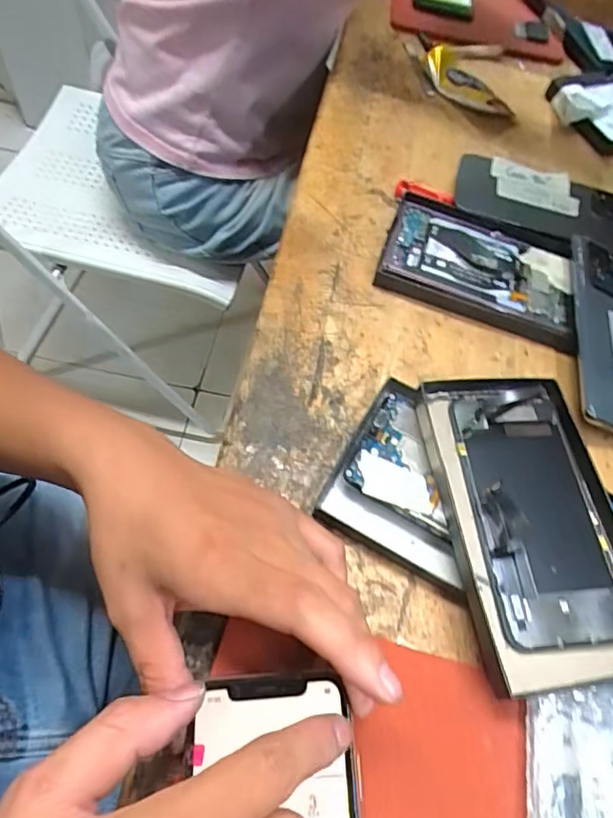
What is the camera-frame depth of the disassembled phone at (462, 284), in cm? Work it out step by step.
Edges: (383, 244), (573, 312)
Real span across the line of sight ≈ 15.2 cm
Span in the image = √((573 − 383)² + (312 − 244)²) = 202 px
Focal length ≈ 540 px
Distance = focal length × real span ÷ span in the image = 540 × 15.2 ÷ 202 = 40.6 cm
